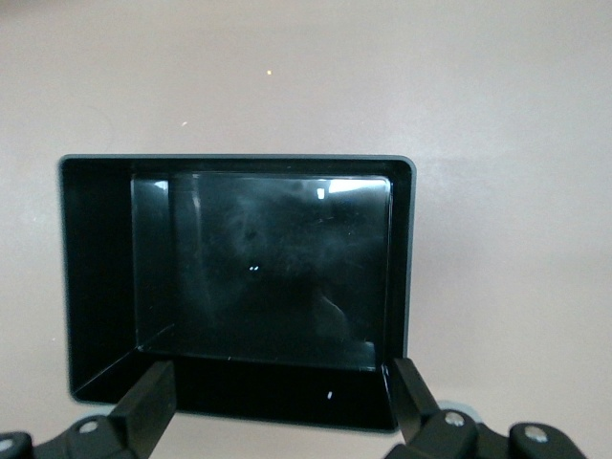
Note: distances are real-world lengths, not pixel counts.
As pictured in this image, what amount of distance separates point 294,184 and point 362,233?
92 mm

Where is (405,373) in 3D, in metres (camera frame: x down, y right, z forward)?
(0.051, 0.035, 0.132)

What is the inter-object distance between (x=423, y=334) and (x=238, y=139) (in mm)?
295

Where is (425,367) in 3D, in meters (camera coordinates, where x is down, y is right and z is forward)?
(0.151, 0.129, 0.407)

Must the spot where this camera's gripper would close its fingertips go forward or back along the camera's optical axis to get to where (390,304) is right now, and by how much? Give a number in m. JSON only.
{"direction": "forward", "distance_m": 0.231}

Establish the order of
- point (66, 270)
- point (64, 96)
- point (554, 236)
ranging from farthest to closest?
point (64, 96), point (554, 236), point (66, 270)

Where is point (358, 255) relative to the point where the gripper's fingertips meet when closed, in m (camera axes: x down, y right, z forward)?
(-0.033, 0.065, 0.238)

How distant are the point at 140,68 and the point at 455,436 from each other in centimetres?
46.2

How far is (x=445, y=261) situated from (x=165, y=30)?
1.303 ft

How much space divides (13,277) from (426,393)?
0.550 metres

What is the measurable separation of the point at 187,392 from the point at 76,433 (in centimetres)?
29.4

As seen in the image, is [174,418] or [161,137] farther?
[174,418]

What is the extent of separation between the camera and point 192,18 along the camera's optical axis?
0.403 m

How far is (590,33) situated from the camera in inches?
13.68

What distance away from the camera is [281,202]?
408mm

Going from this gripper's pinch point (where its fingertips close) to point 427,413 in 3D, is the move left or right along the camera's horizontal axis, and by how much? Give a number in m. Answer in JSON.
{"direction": "right", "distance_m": 0.047}

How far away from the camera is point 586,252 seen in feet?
1.209

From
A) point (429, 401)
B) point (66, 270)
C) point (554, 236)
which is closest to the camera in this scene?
point (429, 401)

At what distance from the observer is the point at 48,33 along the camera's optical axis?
1.411 ft

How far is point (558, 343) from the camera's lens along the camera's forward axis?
1.255ft

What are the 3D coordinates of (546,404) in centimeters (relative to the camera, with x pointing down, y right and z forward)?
(18.6, 25.4, 39.1)

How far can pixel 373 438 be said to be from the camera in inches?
16.71

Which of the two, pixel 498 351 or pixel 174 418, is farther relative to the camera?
pixel 174 418

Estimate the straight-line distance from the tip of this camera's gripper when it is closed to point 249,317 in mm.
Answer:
272

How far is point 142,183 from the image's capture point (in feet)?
1.407

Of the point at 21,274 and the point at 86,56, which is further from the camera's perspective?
the point at 21,274

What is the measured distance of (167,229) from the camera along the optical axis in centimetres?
43.0
